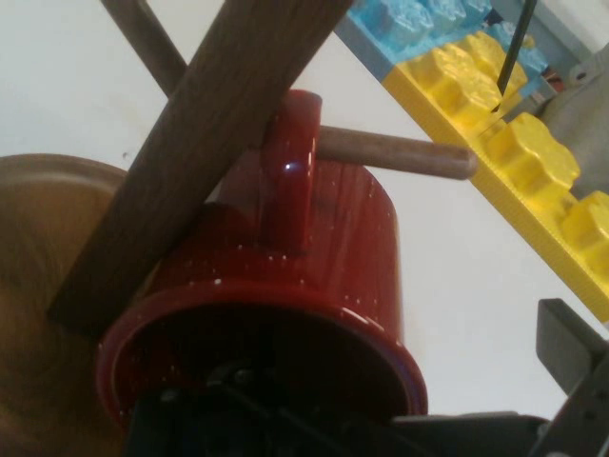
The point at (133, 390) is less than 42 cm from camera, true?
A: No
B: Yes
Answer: B
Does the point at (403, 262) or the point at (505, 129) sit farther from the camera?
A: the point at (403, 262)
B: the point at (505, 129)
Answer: B
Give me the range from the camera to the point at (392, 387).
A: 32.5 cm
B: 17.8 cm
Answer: B
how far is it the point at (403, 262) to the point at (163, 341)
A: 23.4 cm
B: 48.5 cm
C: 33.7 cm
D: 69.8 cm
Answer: A
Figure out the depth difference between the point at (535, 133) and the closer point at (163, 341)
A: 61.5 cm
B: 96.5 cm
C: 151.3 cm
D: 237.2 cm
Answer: A
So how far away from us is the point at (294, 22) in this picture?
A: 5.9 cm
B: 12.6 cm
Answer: B
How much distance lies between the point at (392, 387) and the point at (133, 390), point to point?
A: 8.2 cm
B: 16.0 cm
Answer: A
